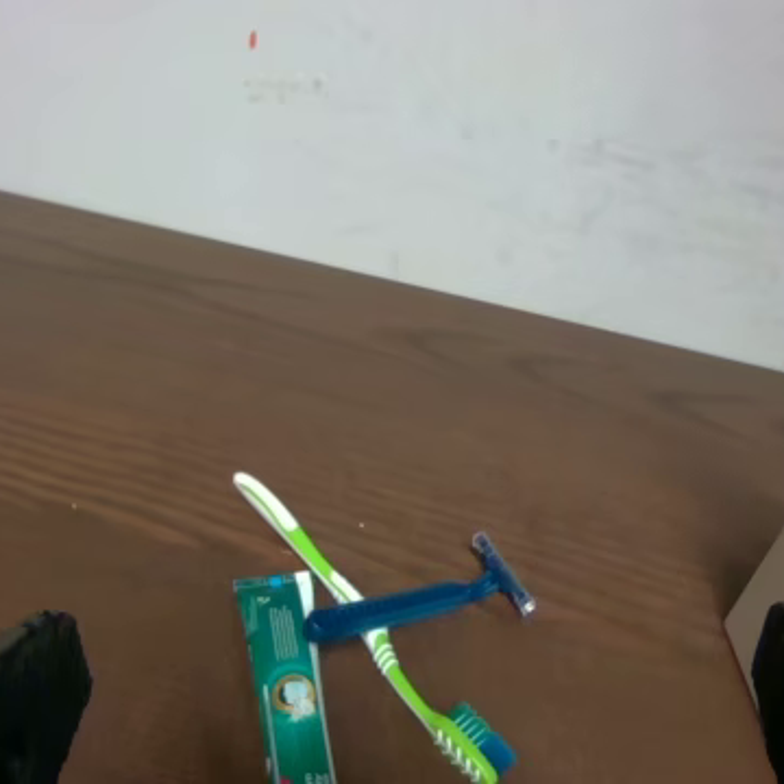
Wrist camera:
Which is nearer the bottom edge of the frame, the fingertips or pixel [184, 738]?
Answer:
Pixel [184, 738] is closer to the bottom edge than the fingertips.
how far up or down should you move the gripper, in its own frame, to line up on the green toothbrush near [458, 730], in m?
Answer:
Move the gripper 0.154m down.
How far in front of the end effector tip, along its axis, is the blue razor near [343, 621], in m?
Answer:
The blue razor near [343, 621]: 0.145m.
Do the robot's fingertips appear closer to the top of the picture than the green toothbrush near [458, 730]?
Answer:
Yes.
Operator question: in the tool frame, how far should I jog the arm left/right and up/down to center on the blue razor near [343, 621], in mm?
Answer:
It's 24mm left and 136mm down.
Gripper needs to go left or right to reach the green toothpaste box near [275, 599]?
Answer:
Left, as far as I can tell.
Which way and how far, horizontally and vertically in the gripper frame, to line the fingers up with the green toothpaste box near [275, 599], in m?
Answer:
Go 0.053m left and 0.132m down.
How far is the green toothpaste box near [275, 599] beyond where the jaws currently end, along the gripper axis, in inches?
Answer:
6.0in ahead.
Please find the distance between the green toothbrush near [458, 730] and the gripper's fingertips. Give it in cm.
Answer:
18.9cm in a straight line.
